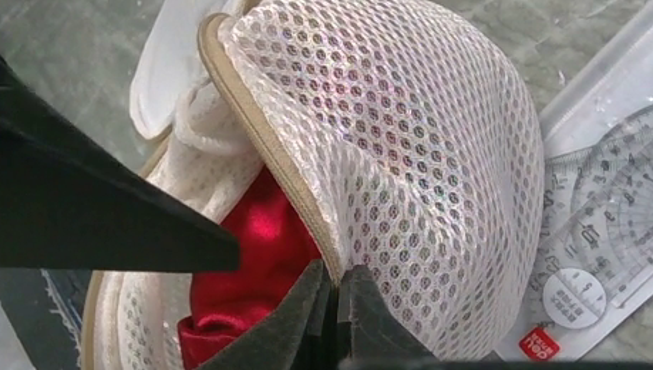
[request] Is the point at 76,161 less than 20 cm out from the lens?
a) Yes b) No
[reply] a
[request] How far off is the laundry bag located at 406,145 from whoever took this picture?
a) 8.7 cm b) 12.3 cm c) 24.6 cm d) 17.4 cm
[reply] d
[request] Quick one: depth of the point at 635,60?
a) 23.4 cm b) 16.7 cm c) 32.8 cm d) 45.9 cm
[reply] a
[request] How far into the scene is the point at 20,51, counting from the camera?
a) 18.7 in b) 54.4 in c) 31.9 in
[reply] a
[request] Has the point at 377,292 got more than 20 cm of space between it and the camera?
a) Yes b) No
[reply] b
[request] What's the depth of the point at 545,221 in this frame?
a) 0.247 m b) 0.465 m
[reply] a
